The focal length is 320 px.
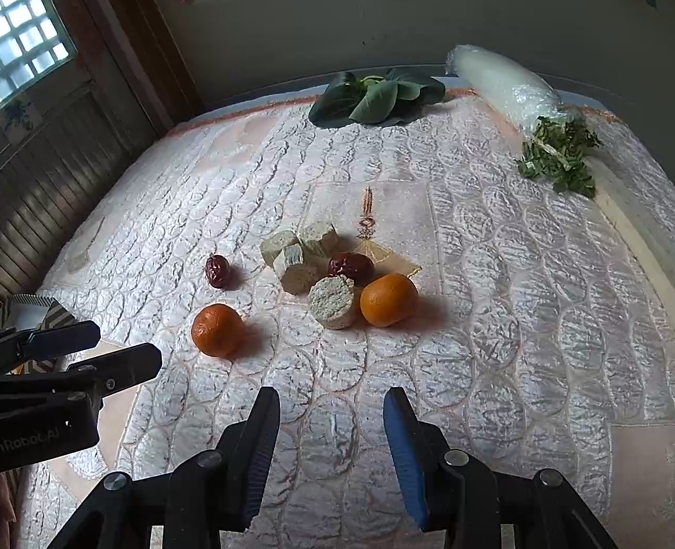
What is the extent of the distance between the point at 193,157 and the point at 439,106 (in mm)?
347

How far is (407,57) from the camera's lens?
523 mm

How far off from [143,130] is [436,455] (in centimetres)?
77.4

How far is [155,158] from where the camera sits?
1.606 ft

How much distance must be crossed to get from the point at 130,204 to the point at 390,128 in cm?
36.3

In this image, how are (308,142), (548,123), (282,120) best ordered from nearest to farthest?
(548,123) < (308,142) < (282,120)

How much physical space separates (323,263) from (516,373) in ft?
0.464

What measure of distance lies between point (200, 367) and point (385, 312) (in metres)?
0.122

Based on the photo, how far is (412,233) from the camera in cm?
22.4

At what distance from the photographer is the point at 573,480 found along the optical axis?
10.0cm

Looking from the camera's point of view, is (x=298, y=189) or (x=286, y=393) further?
(x=298, y=189)

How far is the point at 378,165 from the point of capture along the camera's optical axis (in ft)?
0.946

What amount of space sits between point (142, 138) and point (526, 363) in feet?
2.516

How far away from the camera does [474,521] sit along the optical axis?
0.157 feet

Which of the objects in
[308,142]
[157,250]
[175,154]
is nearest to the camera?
[157,250]

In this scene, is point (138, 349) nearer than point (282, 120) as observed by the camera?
Yes

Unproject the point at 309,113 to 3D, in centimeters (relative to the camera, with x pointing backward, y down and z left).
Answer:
(-40.8, -22.5, 3.7)

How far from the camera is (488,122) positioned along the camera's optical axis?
30.4 centimetres

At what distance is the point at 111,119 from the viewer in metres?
0.490

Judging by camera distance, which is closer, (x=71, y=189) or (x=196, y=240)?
(x=196, y=240)

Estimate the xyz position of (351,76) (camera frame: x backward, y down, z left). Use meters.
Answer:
(-0.369, -0.262, -0.020)

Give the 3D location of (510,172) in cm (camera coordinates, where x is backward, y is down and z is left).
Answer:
(-24.9, -9.5, -15.3)

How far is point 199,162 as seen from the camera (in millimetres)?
397
